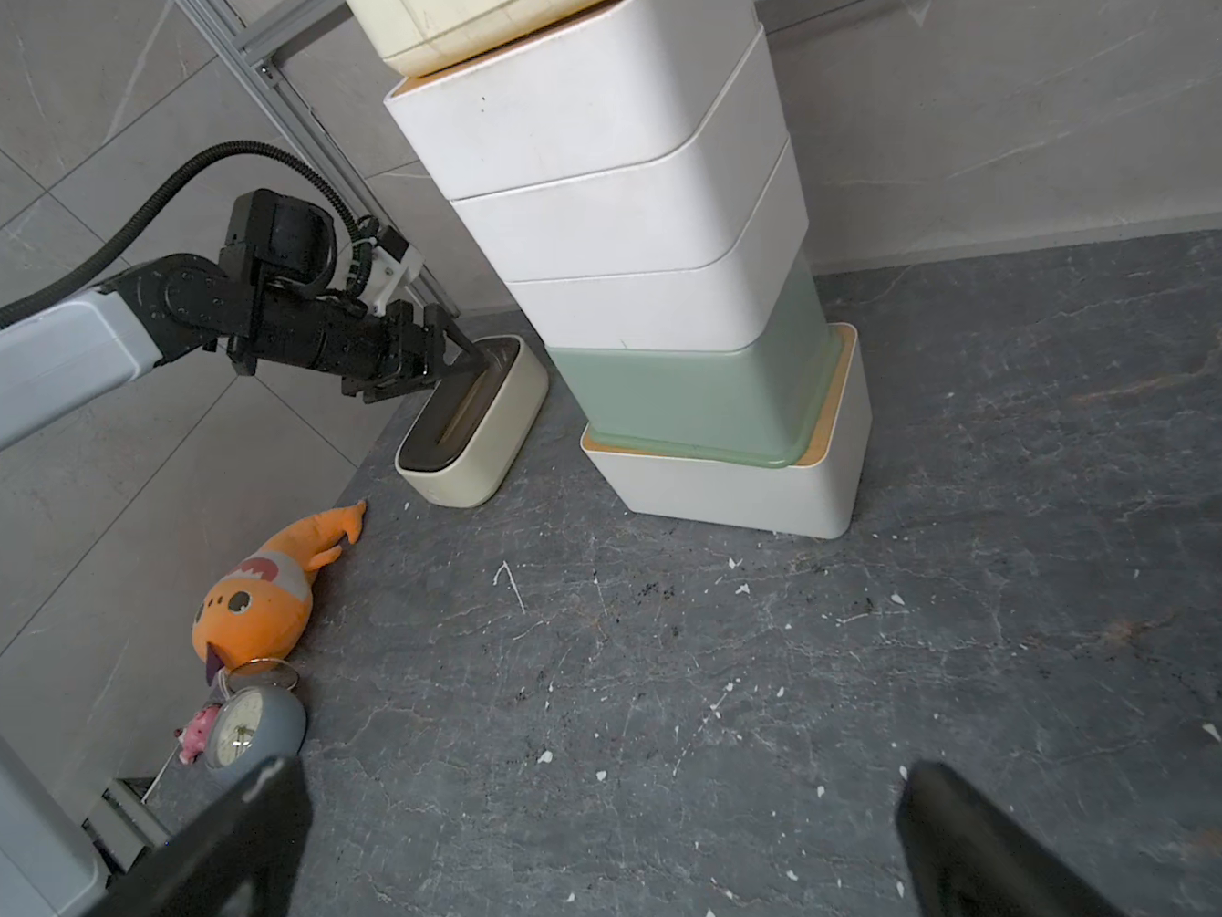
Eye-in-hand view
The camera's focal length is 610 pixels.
- the orange plush toy at pixel (270, 591) width across: 0.091 m
- Euclidean distance the grey alarm clock at pixel (252, 727) to the dark brown lid at pixel (463, 425): 0.331 m
